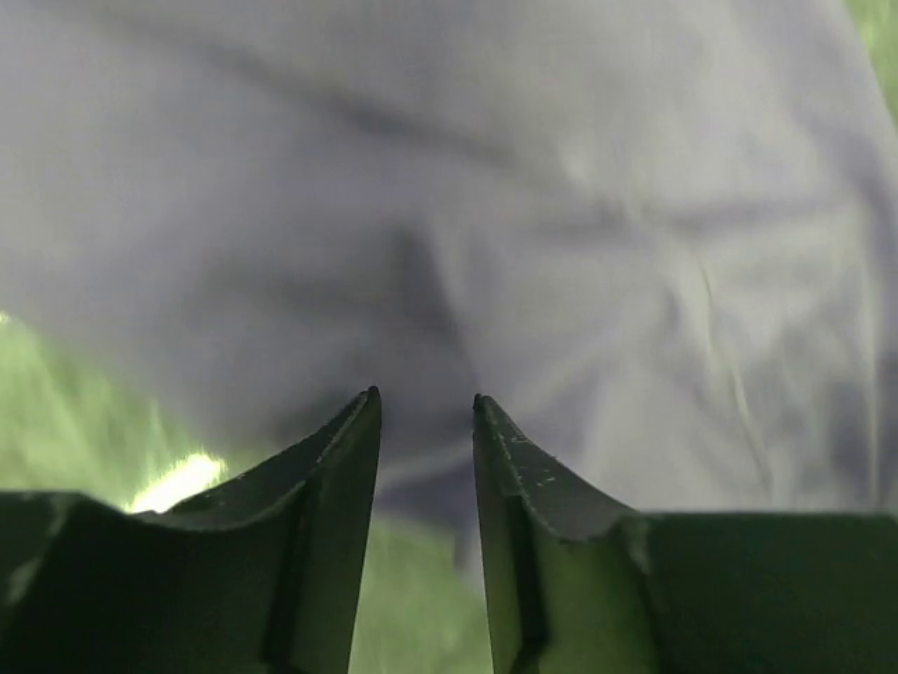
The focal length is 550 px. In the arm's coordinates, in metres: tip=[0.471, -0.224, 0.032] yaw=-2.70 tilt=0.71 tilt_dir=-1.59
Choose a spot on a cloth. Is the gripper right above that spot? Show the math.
Cloth: at (609, 216)
Spot straight below the gripper: (410, 389)
Gap right in the image ≈ 0.063 m
Gap up in the image ≈ 0.050 m
Image right, in the arm's axes = (cos(yaw), sin(yaw)) = (cos(-2.70), sin(-2.70)) = (-0.904, -0.427)
Image up, in the arm's axes = (-sin(yaw), cos(yaw)) = (0.427, -0.904)
Move = gap right · image right + gap up · image up = 0.063 · (-0.904, -0.427) + 0.050 · (0.427, -0.904) = (-0.036, -0.072) m
New position = tip + move = (0.471, -0.224) + (-0.036, -0.072) = (0.435, -0.296) m
Distance to move = √((-0.036)² + (-0.072)²) = 0.080 m
Lined up (within 0.02 m)? 0.080 ≥ 0.02, so no
